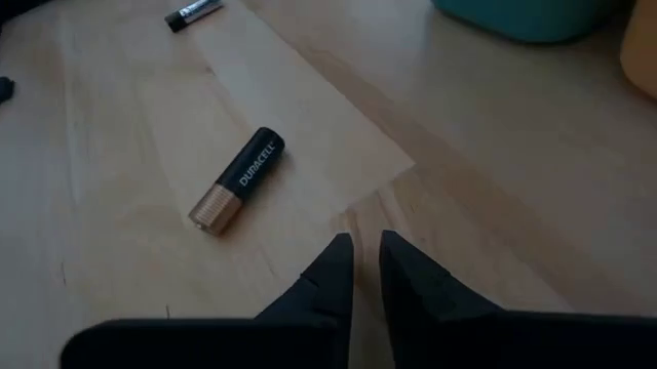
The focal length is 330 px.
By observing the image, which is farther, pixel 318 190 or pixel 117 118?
pixel 117 118

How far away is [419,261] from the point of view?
81 millimetres

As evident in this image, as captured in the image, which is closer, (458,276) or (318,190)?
(458,276)

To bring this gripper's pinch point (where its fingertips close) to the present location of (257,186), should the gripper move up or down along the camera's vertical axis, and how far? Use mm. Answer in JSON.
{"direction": "up", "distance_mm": 19}

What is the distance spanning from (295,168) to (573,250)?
0.103 m

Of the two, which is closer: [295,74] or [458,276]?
[458,276]

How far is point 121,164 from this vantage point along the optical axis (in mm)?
173

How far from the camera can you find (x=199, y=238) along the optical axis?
0.135 metres

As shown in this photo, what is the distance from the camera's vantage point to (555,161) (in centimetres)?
11.8

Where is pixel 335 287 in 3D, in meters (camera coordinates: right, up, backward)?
(0.001, -0.021, -0.068)

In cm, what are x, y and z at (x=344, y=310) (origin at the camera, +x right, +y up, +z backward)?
(0.2, -2.4, -6.6)

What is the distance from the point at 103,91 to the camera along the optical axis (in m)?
0.220

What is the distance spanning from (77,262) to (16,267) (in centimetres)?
3.4

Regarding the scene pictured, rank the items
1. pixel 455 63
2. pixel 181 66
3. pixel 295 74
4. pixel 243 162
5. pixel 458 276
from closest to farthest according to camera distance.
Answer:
1. pixel 458 276
2. pixel 243 162
3. pixel 455 63
4. pixel 295 74
5. pixel 181 66

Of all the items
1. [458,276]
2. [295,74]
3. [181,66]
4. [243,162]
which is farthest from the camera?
[181,66]

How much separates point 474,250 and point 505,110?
2.54 inches

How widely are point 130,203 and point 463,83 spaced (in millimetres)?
162

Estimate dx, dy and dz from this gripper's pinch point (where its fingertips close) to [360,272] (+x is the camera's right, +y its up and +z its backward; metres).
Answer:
(-0.001, -0.010, -0.003)

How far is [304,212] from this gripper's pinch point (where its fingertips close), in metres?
0.031

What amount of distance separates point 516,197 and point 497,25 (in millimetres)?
88

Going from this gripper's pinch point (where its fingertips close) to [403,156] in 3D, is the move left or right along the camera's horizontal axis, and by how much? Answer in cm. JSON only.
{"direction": "right", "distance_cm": 1.8}

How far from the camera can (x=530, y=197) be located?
11.3 centimetres

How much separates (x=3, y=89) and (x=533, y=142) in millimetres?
342

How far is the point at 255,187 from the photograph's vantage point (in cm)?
13.6

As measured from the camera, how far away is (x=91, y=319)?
0.412ft

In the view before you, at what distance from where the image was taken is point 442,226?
0.114 m

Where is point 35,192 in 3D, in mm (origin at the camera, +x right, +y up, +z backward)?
(-158, -3, -177)
